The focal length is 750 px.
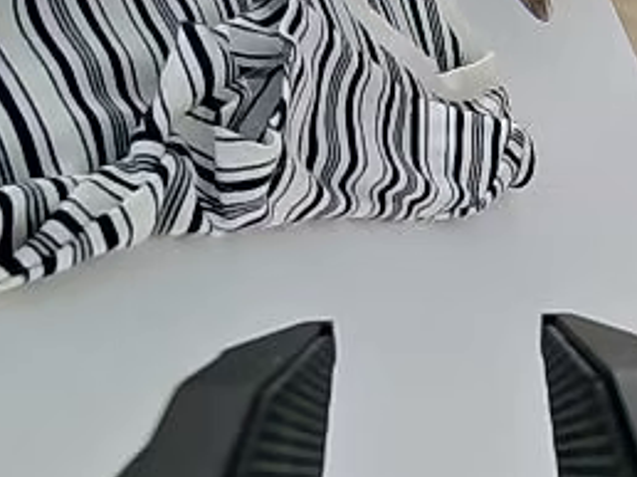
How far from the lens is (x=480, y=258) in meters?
0.304

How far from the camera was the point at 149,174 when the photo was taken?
21.2 cm

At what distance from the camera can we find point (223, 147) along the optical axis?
0.752 ft

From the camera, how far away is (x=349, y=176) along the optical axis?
0.873ft

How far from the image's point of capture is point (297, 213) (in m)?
0.252

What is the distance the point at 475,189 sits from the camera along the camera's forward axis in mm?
311

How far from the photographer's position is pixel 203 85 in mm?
232

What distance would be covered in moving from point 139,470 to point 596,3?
48.8 cm

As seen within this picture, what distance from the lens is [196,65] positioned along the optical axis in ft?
0.766

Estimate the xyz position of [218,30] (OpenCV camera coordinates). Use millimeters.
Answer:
(-30, -64, 245)

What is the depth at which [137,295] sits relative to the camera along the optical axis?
214 mm

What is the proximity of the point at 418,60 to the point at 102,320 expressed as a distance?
0.179 metres

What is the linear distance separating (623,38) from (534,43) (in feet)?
0.389

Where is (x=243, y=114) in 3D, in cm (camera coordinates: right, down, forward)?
(-2.2, -3.7, 23.8)

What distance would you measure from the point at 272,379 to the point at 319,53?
20.5 cm

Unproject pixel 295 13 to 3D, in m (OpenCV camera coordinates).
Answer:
(-0.007, -0.078, 0.267)
